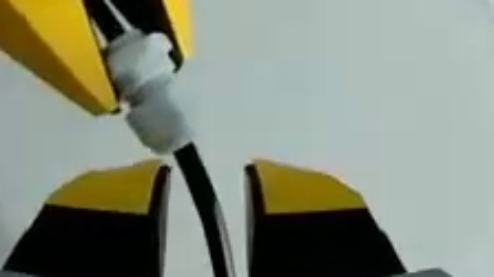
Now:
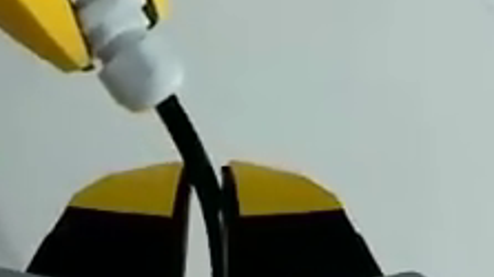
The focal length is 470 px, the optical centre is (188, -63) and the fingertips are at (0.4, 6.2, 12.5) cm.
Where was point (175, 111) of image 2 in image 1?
[189, 154]
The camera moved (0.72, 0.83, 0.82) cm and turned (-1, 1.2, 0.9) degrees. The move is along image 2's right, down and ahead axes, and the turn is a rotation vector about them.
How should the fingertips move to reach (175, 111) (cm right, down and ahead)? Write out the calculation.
Same point in image 1: (189, 154)
Lens distortion: too large to triangulate
Depth ~ 11.4 cm
Right of the camera ~ -0.4 cm
Down from the camera ~ 4.5 cm
Offset = (right, down, depth) - fingertips = (-0.4, 4.5, 11.4) - (0.4, 6.2, 12.5) = (-0.8, -1.7, -1.1) cm
Is that point where the fingertips would close? maybe
